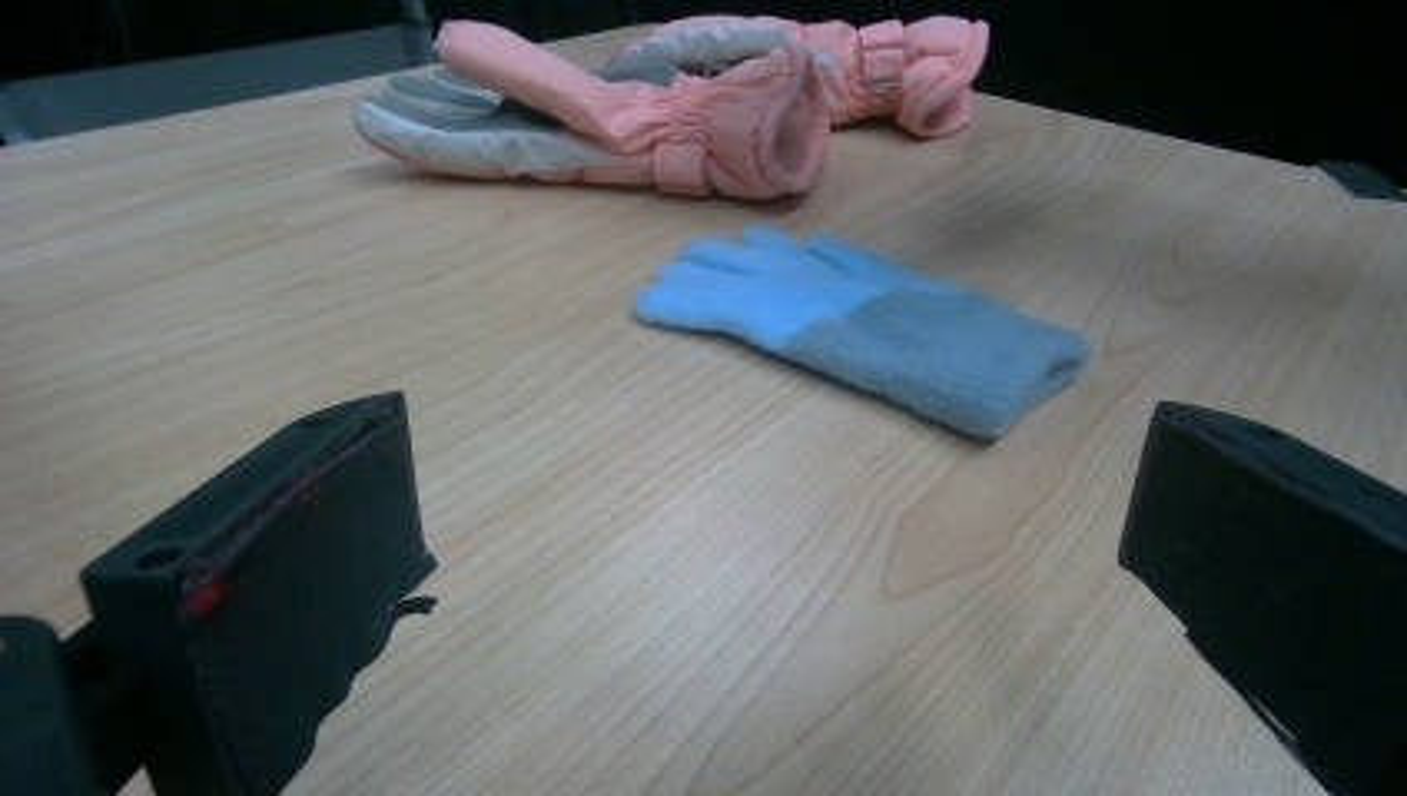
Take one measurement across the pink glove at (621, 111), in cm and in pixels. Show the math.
Actual span ≈ 20.2 cm
Opposite edges: (377, 98), (824, 122)
Span in the image = √((824 − 377)² + (122 − 98)²) = 448 px
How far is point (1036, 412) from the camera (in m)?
0.204
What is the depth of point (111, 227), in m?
0.292
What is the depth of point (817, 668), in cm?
14.0
